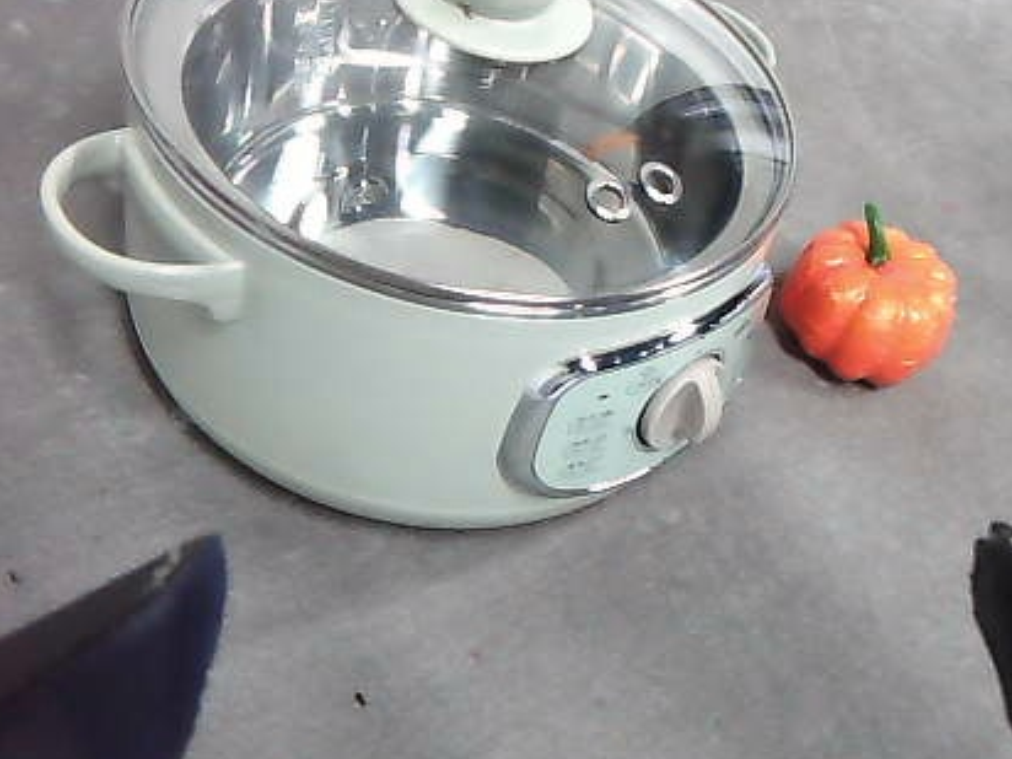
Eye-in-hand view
The orange pumpkin has a width of 3 inches.
The camera is separated from the orange pumpkin by 20 inches.
